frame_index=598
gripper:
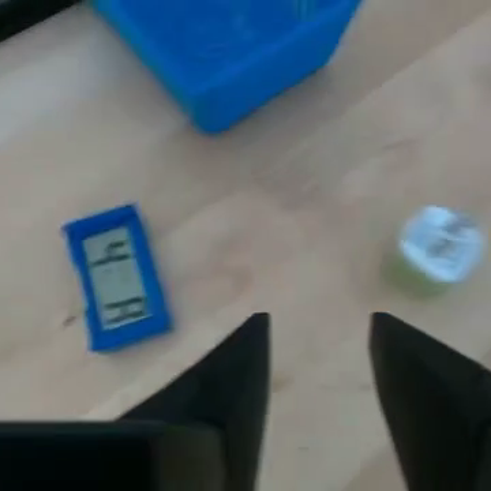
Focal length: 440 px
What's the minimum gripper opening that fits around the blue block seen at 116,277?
approx. 1.4 inches

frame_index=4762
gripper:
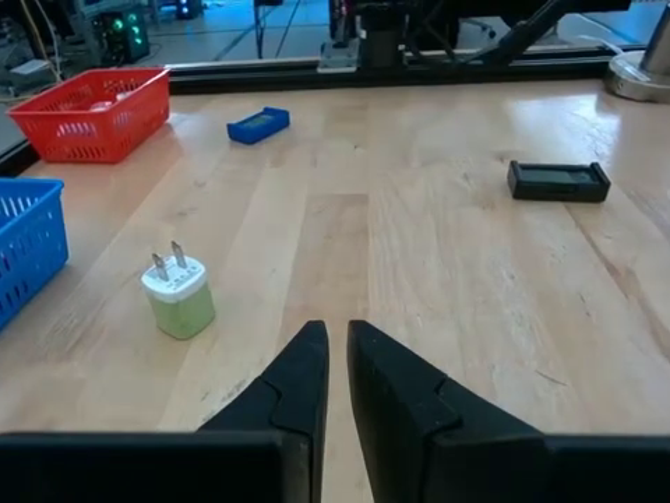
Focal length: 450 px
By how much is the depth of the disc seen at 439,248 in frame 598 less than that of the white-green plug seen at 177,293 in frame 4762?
1.8 inches

